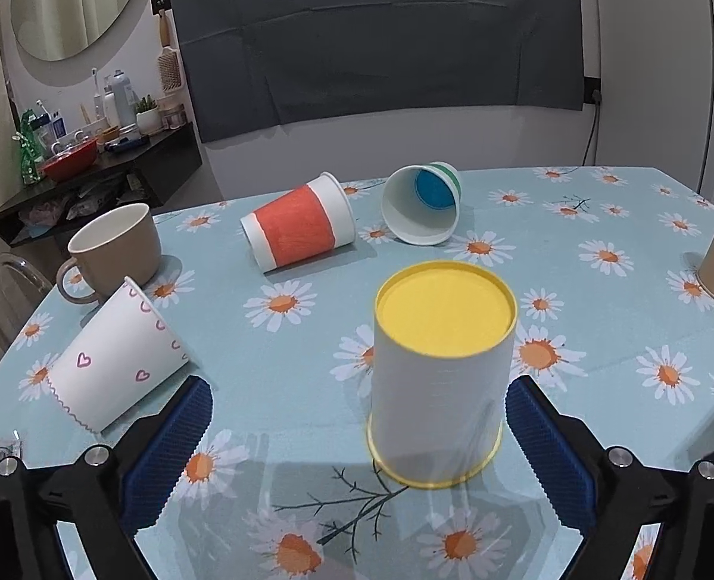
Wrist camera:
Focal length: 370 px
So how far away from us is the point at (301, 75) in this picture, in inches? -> 32.7 in
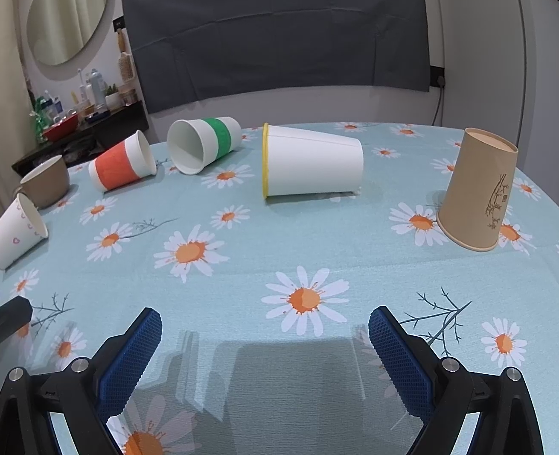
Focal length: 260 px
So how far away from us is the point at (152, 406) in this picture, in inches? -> 4.1 in
